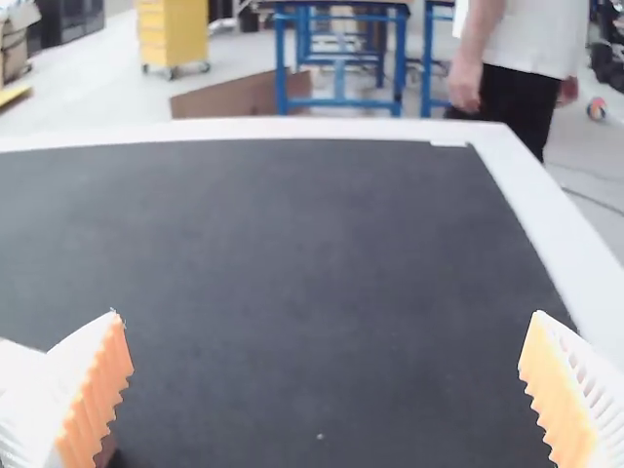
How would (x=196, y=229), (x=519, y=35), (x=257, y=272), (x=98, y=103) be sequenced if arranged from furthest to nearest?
(x=98, y=103)
(x=519, y=35)
(x=196, y=229)
(x=257, y=272)

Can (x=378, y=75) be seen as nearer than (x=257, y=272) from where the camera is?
No

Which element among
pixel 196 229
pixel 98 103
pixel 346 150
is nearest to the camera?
pixel 196 229

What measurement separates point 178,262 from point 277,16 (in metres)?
2.833

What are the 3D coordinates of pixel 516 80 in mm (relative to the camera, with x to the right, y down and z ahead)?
(554, -466, 1355)

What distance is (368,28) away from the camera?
4940mm

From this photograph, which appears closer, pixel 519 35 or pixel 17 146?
pixel 17 146

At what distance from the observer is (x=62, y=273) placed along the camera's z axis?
55.4cm

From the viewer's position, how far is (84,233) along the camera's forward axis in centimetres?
63.6

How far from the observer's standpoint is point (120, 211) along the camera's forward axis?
69.1cm

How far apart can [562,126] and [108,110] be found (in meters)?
3.842

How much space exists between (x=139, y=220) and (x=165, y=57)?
4766mm

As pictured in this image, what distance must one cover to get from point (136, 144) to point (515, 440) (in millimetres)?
823

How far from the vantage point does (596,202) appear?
2696 mm

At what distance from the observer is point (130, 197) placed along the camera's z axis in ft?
2.397

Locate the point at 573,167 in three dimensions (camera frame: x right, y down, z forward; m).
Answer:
(1.681, -0.520, 3.154)

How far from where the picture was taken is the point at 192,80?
4.984 meters

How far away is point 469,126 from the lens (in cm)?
104.1

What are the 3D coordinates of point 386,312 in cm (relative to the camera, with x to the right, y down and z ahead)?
(6.3, 6.3, 50.4)

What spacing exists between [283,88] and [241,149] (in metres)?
2.463

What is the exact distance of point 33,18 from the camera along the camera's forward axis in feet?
19.585

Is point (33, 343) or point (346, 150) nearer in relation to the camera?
point (33, 343)

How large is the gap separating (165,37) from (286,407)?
5.105m
